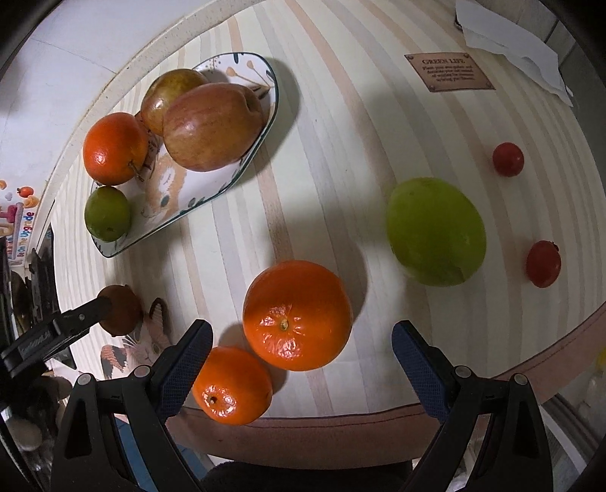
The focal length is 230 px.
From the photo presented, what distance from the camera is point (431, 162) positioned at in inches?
5.19

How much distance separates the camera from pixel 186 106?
0.108 m

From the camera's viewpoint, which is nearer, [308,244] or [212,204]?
[308,244]

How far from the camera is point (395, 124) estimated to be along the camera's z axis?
137mm

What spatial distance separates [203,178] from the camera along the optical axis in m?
0.169

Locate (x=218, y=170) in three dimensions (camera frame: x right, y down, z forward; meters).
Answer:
(-0.064, -0.066, 0.163)

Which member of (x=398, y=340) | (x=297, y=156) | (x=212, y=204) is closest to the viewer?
(x=398, y=340)

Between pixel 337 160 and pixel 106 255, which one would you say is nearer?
pixel 337 160

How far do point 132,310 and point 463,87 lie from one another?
36.7cm

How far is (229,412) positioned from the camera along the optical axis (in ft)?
0.414

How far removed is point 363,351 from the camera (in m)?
0.147

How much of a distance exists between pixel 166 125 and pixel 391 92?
0.527 feet

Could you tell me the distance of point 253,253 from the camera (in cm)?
16.7

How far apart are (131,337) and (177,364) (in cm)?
22.6

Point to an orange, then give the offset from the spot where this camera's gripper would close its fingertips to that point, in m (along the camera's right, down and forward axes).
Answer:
(297, 315), offset (-0.003, -0.009, -0.020)

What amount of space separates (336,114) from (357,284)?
124mm

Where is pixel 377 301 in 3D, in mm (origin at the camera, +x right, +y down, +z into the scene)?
(48, 29, 144)

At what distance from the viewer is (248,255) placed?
0.553ft
